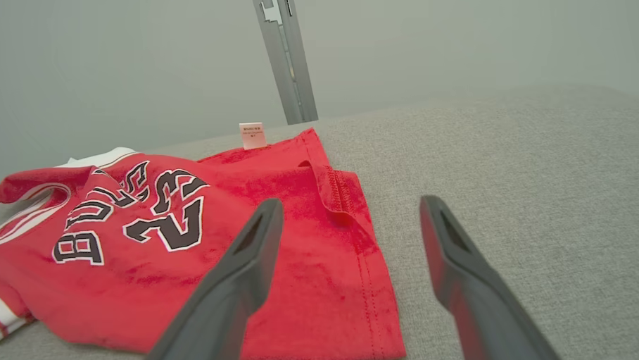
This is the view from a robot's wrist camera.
[request] nearer the camera? the spot at x=589, y=94 or the spot at x=602, y=181
[reply] spot at x=602, y=181
[request] What depth would a depth sensor at the camera report for the spot at x=549, y=53? In cm, please. Leave out the unit.
[reply] 71.9
[request] How much farther from the viewer is the spot at x=6, y=358 than the spot at x=554, y=322? In cm, please. Leave out the unit.
[reply] 5.8
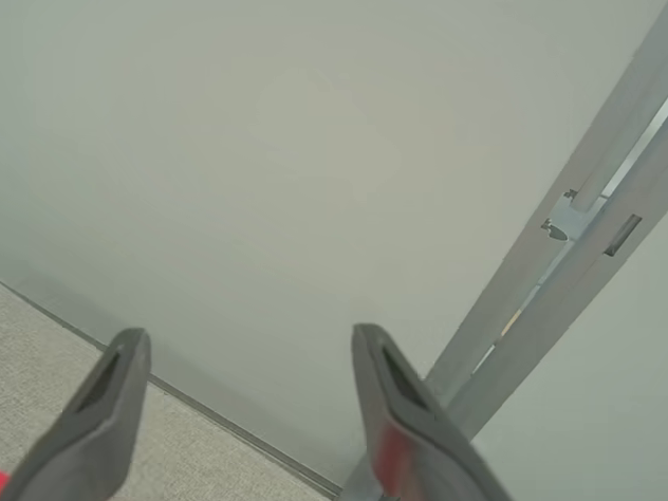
[request] nearer the camera? the spot at x=340, y=106 or the spot at x=122, y=438
[reply] spot at x=122, y=438
[request] What depth would a depth sensor at the camera report for the spot at x=445, y=73? In cm, please. Leave out the unit.
[reply] 42.5
